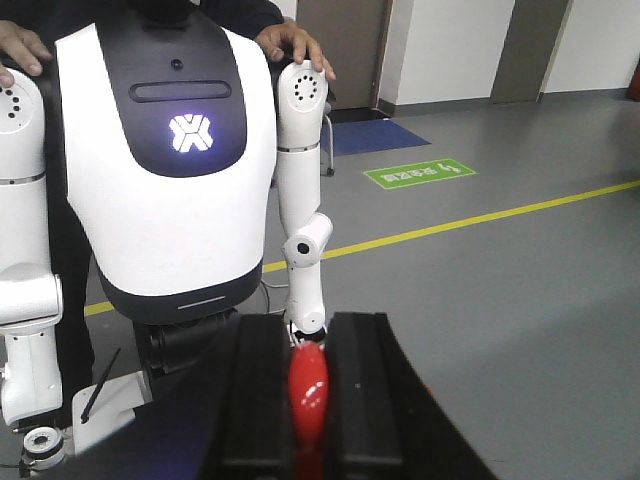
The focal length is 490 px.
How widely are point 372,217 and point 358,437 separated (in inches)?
106.29

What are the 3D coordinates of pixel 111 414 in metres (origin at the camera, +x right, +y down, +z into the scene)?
(-0.456, 0.454, 1.158)

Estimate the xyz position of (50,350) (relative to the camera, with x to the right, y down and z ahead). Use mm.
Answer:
(-401, 204, 776)

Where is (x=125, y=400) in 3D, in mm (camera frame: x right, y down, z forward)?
(-436, 434, 1191)

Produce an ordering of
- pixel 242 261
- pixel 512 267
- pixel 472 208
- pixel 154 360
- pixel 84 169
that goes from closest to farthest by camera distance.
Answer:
pixel 84 169 → pixel 242 261 → pixel 154 360 → pixel 512 267 → pixel 472 208

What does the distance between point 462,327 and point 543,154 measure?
2382mm

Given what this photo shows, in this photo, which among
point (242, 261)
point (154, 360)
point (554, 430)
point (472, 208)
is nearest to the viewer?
point (242, 261)

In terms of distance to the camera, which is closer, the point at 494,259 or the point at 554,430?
the point at 554,430

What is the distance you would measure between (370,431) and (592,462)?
1815mm

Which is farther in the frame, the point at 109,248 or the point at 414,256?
the point at 414,256

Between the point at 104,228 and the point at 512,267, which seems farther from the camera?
the point at 512,267

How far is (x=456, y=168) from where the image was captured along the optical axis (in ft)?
11.382

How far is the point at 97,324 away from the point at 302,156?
4.472 feet

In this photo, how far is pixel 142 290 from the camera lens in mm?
720

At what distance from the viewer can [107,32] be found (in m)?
0.655

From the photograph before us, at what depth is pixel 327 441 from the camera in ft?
0.288

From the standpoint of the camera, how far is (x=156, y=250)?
696 millimetres

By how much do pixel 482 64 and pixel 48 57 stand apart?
4.523 meters

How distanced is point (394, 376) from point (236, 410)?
1.20 inches

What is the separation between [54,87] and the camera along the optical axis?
64.3 cm

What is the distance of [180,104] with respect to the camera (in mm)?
654

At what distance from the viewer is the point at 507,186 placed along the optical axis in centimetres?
327.1

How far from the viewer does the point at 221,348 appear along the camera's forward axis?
0.101 meters
